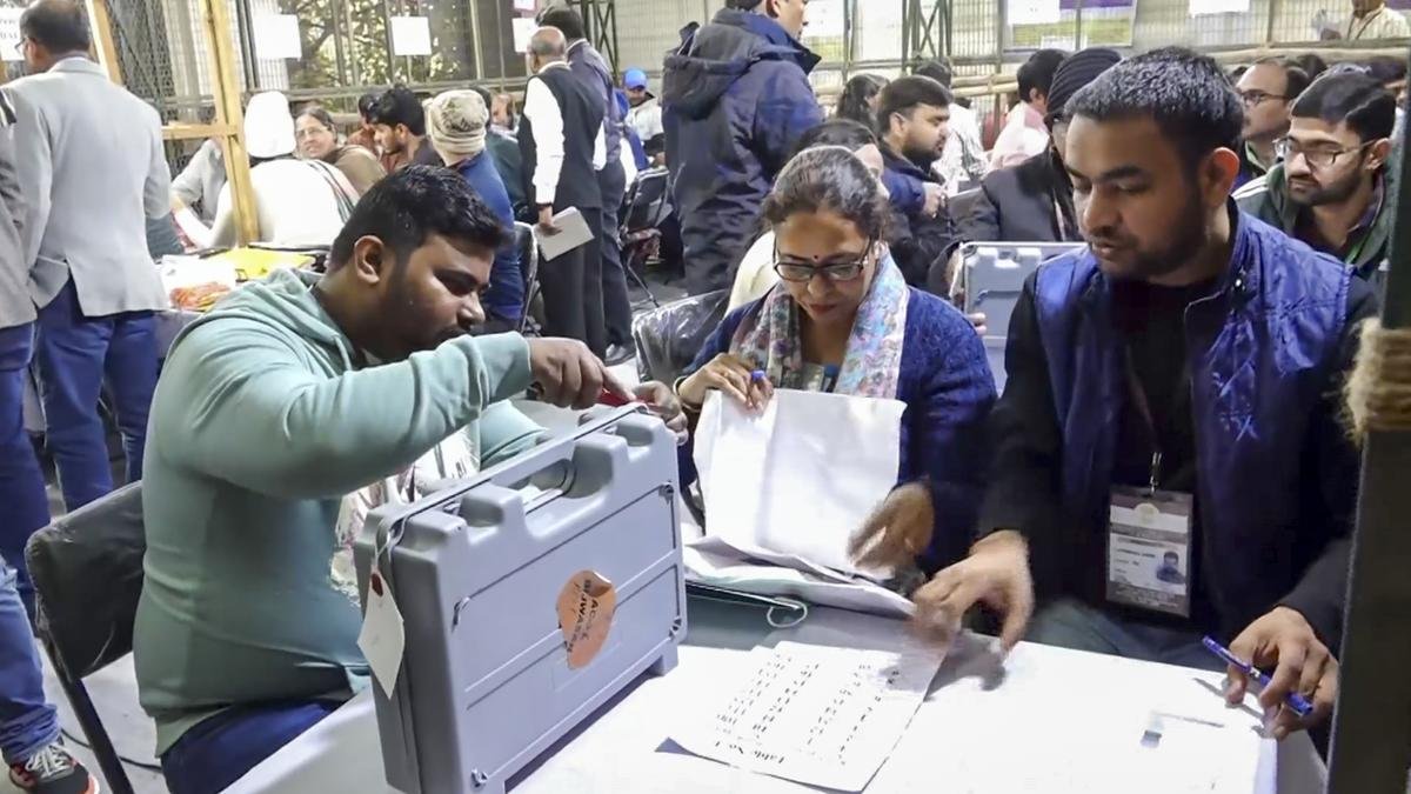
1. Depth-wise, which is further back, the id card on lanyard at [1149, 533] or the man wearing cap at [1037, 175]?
man wearing cap
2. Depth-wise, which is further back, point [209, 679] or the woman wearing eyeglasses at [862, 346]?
woman wearing eyeglasses at [862, 346]
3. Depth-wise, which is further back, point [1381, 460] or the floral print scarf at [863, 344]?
floral print scarf at [863, 344]
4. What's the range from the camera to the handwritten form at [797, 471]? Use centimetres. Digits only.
268.1
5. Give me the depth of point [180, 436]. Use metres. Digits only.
2.361
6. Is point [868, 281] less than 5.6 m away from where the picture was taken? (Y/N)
Y
